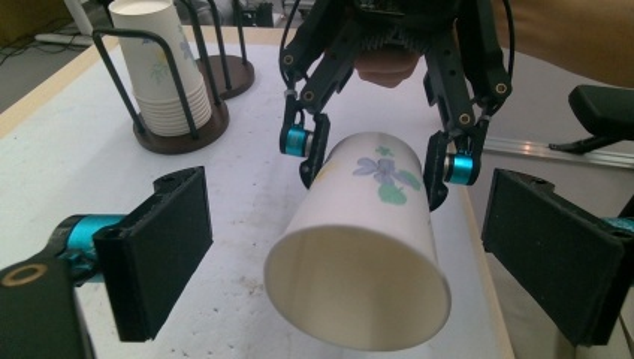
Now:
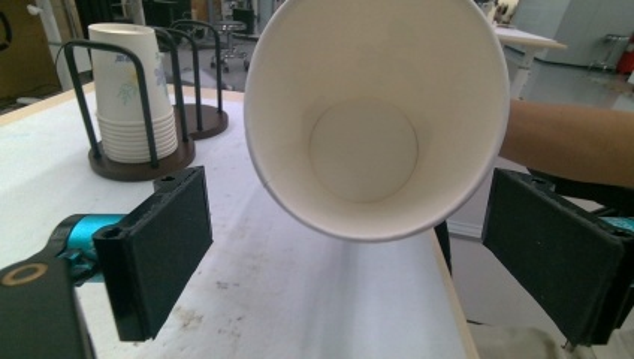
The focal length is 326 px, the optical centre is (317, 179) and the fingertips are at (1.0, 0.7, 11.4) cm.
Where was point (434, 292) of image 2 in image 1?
[462, 252]
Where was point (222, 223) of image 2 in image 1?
[265, 193]
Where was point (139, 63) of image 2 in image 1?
[165, 44]
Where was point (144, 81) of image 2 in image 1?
[172, 59]
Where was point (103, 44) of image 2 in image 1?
[129, 31]
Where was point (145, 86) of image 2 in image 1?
[175, 63]
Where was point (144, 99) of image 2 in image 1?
[175, 76]
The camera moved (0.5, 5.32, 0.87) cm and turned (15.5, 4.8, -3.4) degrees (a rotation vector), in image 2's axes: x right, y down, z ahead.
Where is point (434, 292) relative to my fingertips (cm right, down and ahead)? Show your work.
Match in image 1: (462, 252)
Lens distortion: small
Corrected for the turn = (462, 252) rotated by (-15.5, -4.8, 3.4) degrees = (436, 357)
Shift in y = 357 − 292 = 65 px
Pixels from centre = 357 − 179 = 178 px
Depth = (focal length × move down − pixels from centre × move ahead) ÷ shift = (326 × 5.32 − 178 × 0.87) ÷ 65 = (1734.32 − 154.86) ÷ 65 = 1579.46 ÷ 65 = 24.3 cm
Right of the camera = (x − centre x) × depth ÷ focal length = (434 − 317) × 24.3 ÷ 326 = 8.7 cm
Down from the camera = (y − centre y) × depth ÷ focal length = (292 − 179) × 24.3 ÷ 326 = 8.4 cm
From the fingertips = (right, down, depth) − fingertips = (8.7, 8.4, 24.3) − (1.0, 0.7, 11.4) = (7.7, 7.7, 12.9) cm
Between the fingers? no
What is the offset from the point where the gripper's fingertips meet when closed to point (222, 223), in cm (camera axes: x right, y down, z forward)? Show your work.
Match in image 1: (265, 193)
Lens distortion: small
Corrected for the turn = (265, 193) rotated by (-15.5, -4.8, 3.4) degrees = (230, 281)
Shift in y = 281 − 223 = 58 px
Pixels from centre = 281 − 179 = 102 px
Depth = (focal length × move down − pixels from centre × move ahead) ÷ shift = (326 × 5.32 − 102 × 0.87) ÷ 58 = (1734.32 − 88.74) ÷ 58 = 1645.58 ÷ 58 = 28.4 cm
Right of the camera = (x − centre x) × depth ÷ focal length = (222 − 317) × 28.4 ÷ 326 = -8.3 cm
Down from the camera = (y − centre y) × depth ÷ focal length = (223 − 179) × 28.4 ÷ 326 = 3.8 cm
From the fingertips = (right, down, depth) − fingertips = (-8.3, 3.8, 28.4) − (1.0, 0.7, 11.4) = (-9.3, 3.1, 17.0) cm
Between the fingers? no
